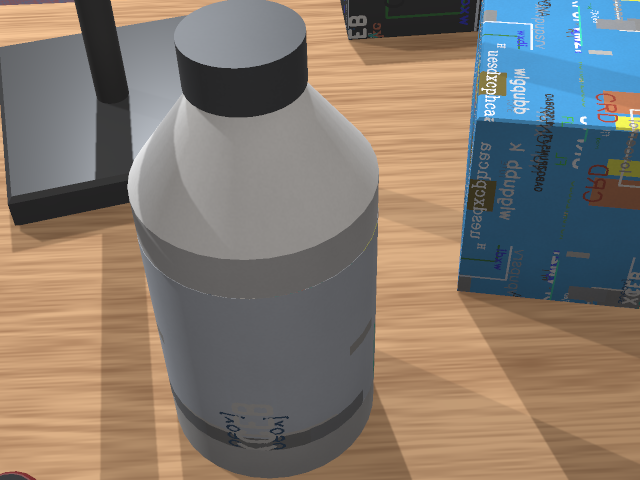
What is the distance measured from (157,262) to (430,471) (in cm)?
11.0

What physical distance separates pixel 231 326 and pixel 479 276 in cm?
12.2

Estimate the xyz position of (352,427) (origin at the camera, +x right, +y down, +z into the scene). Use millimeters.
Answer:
(10, 57, 279)

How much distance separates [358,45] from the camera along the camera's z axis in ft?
1.483

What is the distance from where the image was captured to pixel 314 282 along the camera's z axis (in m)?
0.224

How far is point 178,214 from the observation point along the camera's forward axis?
216mm

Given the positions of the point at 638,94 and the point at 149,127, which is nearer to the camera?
the point at 638,94

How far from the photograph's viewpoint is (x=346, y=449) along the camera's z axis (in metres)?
0.284

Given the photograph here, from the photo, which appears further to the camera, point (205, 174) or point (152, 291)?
point (152, 291)

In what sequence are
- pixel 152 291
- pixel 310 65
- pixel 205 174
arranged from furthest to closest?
pixel 310 65
pixel 152 291
pixel 205 174

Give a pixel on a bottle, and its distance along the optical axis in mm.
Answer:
(259, 247), 212 mm

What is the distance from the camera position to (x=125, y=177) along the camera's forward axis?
36.0cm

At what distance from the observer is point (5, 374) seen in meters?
0.308

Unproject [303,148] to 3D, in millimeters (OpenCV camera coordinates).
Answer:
(-4, -21, 214)

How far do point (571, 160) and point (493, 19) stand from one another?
0.216 feet

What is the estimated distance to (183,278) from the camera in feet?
0.733

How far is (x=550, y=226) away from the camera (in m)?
0.302

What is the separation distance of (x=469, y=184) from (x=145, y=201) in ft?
0.382
